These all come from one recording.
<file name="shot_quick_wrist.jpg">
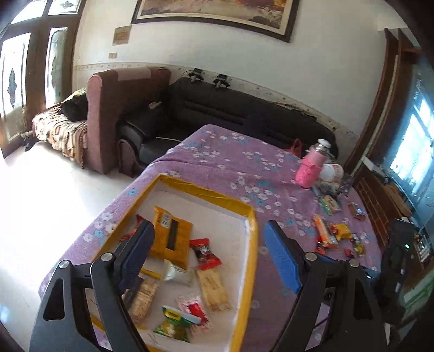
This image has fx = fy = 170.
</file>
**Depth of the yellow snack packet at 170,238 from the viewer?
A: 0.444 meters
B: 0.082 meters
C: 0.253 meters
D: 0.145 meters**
C

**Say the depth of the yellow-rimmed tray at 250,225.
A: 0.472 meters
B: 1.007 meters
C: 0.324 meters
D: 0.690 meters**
C

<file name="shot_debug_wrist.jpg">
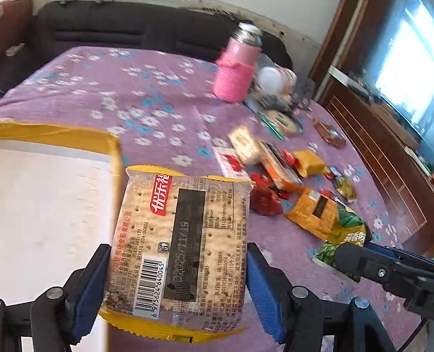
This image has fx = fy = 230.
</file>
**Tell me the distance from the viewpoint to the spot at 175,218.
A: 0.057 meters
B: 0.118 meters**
B

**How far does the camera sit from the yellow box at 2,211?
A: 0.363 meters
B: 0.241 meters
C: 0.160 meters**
C

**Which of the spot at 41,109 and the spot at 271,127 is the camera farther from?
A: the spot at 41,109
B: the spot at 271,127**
B

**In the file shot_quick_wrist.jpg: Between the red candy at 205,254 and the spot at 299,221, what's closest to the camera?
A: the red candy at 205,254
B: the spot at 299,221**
A

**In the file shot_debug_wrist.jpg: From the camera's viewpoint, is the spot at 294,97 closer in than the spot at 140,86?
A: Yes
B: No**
B

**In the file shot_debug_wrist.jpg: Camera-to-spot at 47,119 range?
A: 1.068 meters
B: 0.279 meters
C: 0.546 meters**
B

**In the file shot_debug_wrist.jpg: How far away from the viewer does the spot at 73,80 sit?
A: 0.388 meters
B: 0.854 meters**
A

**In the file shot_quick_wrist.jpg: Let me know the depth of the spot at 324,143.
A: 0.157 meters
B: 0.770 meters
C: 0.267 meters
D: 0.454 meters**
D

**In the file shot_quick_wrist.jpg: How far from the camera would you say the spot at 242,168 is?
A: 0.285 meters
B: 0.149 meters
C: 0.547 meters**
C

